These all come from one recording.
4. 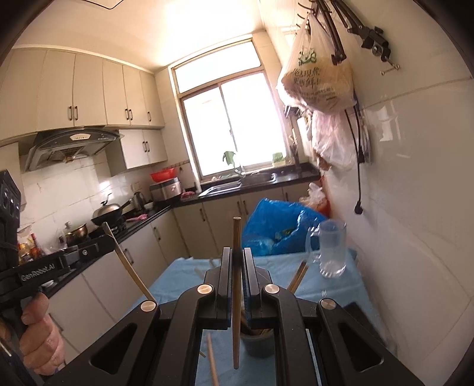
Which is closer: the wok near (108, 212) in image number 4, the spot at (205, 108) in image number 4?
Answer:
The wok near (108, 212) in image number 4
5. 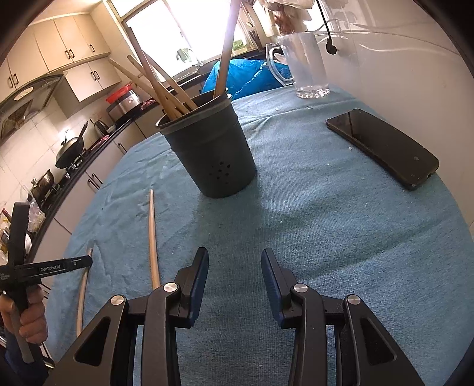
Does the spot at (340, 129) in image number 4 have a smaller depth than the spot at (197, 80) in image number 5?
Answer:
Yes
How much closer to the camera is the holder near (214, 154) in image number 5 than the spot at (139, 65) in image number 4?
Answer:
136 centimetres
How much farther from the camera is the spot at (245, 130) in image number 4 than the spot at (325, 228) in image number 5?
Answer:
187 centimetres
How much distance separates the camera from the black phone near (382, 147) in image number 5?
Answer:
Around 15 centimetres
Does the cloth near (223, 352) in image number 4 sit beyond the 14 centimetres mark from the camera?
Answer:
Yes
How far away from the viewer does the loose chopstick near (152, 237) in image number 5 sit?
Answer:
Around 19 centimetres
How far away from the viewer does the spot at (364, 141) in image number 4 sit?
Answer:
Around 43 centimetres
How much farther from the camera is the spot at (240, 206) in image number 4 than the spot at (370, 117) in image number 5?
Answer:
142 centimetres
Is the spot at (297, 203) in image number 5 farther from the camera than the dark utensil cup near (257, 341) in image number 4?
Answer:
No
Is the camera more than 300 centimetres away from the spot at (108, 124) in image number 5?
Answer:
No
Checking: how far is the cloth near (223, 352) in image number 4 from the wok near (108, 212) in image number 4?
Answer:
Around 134 centimetres
